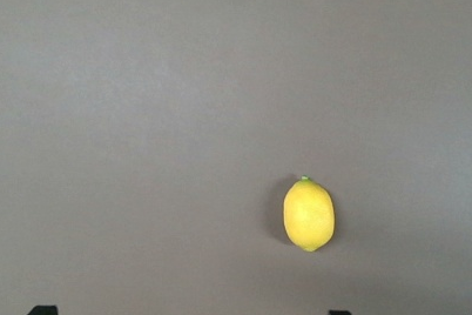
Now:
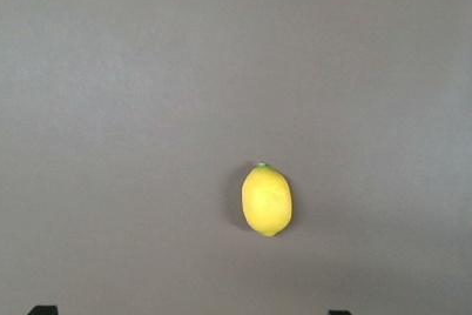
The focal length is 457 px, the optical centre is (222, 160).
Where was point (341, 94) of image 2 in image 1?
[388, 110]
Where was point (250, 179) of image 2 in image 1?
[293, 192]
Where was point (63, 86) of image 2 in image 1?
[111, 92]
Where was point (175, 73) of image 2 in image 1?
[221, 83]
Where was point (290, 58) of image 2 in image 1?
[338, 71]
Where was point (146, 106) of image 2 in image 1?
[190, 115]
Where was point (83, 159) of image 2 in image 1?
[127, 164]
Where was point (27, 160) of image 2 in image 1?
[72, 163]
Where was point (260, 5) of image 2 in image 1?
[309, 17]
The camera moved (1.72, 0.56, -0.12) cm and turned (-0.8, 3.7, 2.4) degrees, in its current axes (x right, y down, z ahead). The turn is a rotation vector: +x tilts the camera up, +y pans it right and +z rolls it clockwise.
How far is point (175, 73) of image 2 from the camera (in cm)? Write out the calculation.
Match in image 1: (221, 83)
Lens distortion: small
Without the rotation = (221, 83) rotated by (0.8, -3.7, -2.4) degrees = (188, 77)
Parallax in x = 188 − 175 = 13 px
Pixels from centre = 188 − 222 = -34 px
Depth = (focal length × move right − pixels from centre × move ahead) / parallax = (457 × 1.72 − (-34) × (-0.12)) / 13 = (786.04 − 4.08) / 13 = 781.96 / 13 = 60.2 cm
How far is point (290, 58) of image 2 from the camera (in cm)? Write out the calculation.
Match in image 1: (338, 71)
Lens distortion: small
Without the rotation = (338, 71) rotated by (0.8, -3.7, -2.4) degrees = (303, 62)
Parallax in x = 303 − 290 = 13 px
Pixels from centre = 303 − 222 = 81 px
Depth = (focal length × move right − pixels from centre × move ahead) / parallax = (457 × 1.72 − 81 × (-0.12)) / 13 = (786.04 − (-9.72)) / 13 = 795.76 / 13 = 61.2 cm
